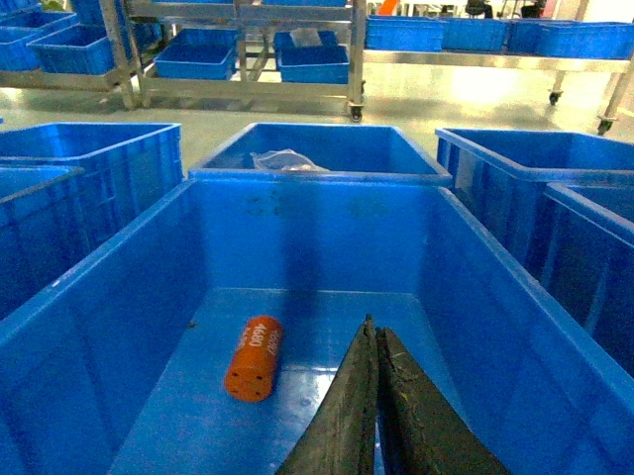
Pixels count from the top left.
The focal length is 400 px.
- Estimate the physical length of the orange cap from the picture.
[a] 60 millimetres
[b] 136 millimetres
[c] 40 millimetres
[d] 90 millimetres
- [d] 90 millimetres
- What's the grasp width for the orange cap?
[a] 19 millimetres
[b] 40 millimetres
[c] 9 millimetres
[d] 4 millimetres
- [b] 40 millimetres
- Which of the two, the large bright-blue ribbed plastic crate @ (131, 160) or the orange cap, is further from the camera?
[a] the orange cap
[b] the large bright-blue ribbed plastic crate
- [b] the large bright-blue ribbed plastic crate
